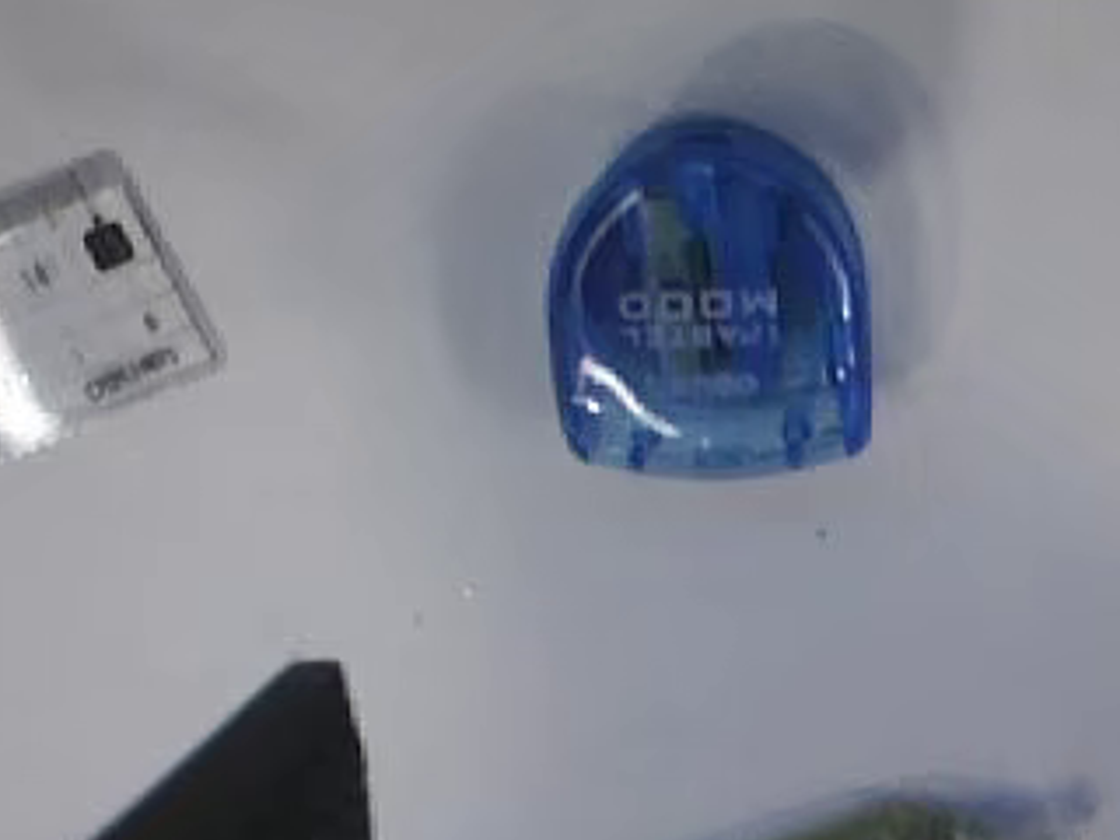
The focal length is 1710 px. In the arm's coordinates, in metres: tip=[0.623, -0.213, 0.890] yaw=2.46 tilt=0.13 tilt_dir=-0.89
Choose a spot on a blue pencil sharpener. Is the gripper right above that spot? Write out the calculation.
Blue pencil sharpener: at (708, 285)
Where the gripper would land: (821, 306)
Offset right in the image ≈ -0.012 m
Offset up in the image ≈ 0.003 m
Image right, in the arm's axes = (cos(yaw), sin(yaw)) = (cos(2.46), sin(2.46)) = (-0.777, 0.630)
Image up, in the arm's axes = (-sin(yaw), cos(yaw)) = (-0.630, -0.777)
Move = offset right × image right + offset up × image up = -0.012 × (-0.777, 0.630) + 0.003 × (-0.630, -0.777) = (0.007, -0.010) m
Goal = tip + move = (0.623, -0.213) + (0.007, -0.010) = (0.630, -0.223) m
Distance to move = √(0.007² + (-0.010)²) = 0.012 m
Lined up (within 0.02 m)? 0.012 < 0.02, so yes
